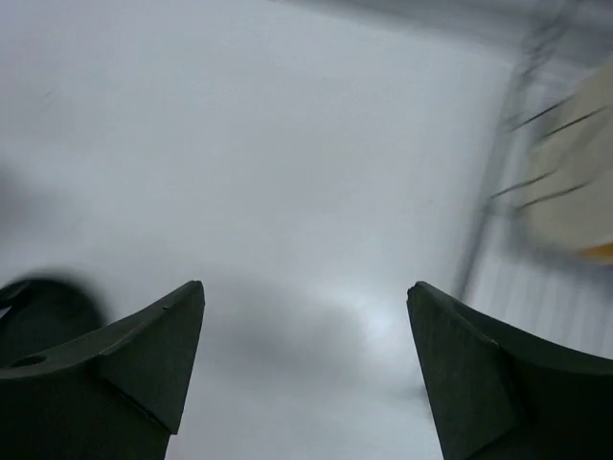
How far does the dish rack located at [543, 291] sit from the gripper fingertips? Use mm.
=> 340 mm
